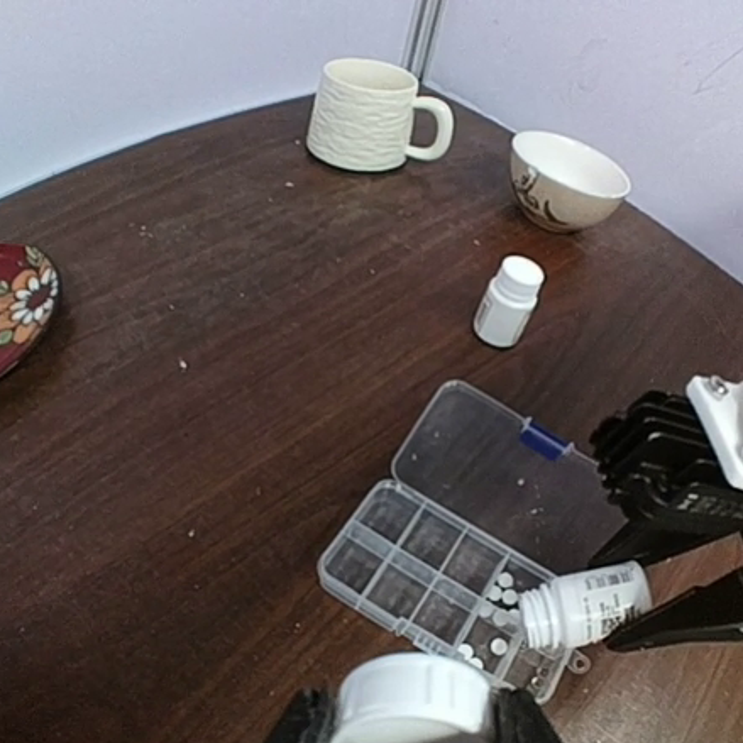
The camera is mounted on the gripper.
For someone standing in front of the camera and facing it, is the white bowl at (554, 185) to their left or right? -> Left
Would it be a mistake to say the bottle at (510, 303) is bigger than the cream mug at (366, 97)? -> Yes
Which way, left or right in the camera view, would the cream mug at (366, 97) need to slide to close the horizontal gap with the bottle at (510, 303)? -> Right
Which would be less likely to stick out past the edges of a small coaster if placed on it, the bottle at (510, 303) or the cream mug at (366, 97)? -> The bottle
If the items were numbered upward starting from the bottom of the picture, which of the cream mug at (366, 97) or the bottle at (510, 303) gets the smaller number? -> The bottle
